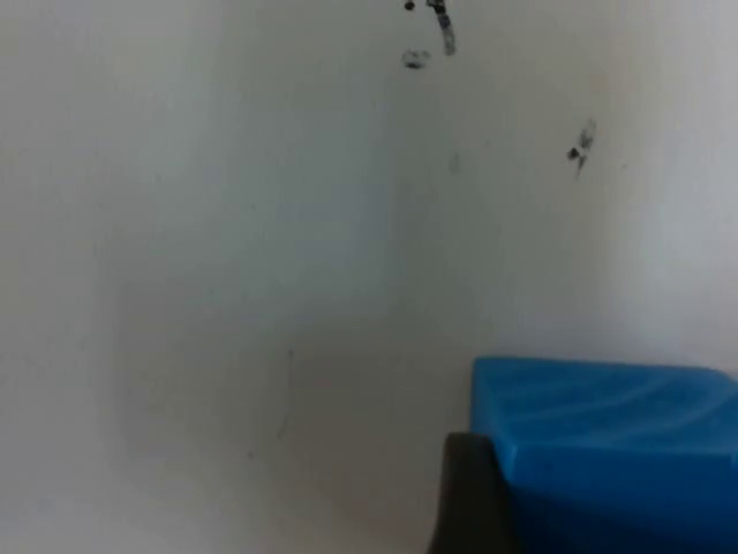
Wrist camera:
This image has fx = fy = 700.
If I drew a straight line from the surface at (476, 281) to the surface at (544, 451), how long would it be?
approx 52 millimetres
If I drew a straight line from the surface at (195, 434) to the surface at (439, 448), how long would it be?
approx 53 millimetres
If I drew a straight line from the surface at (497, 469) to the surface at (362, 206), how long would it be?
approx 63 millimetres
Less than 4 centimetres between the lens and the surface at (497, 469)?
No.
